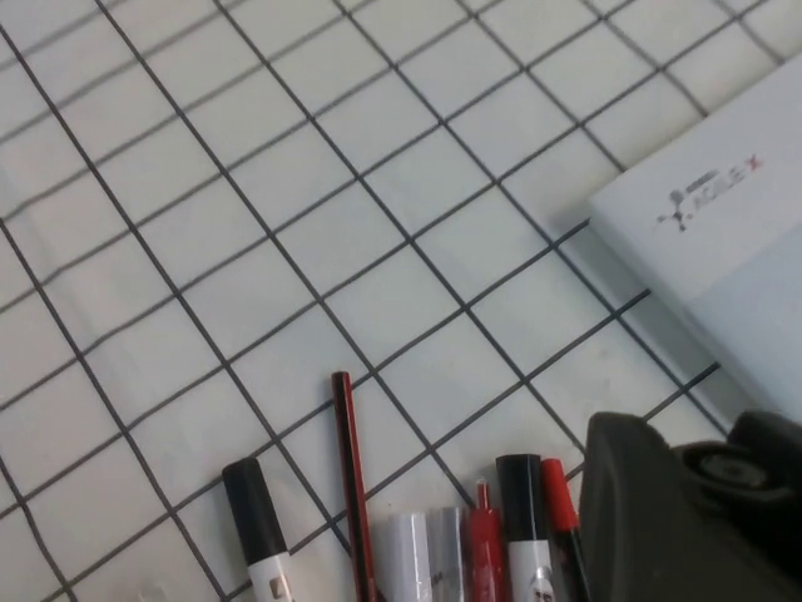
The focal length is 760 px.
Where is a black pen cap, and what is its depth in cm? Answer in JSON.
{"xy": [260, 536], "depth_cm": 27.7}
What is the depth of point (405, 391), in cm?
30.6
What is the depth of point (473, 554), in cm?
27.4
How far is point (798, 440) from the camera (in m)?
0.100
